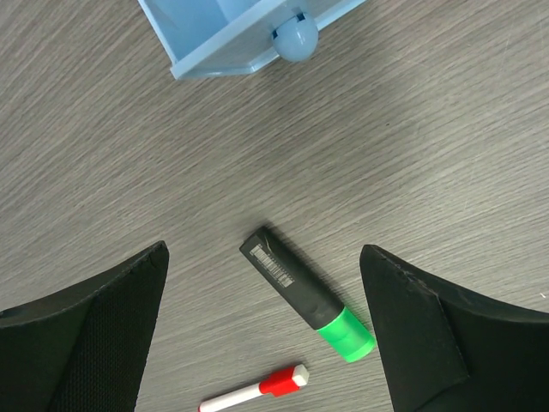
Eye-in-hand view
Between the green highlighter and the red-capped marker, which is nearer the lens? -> The green highlighter
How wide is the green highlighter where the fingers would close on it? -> About 2.5 cm
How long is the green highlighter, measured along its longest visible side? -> About 10.6 cm
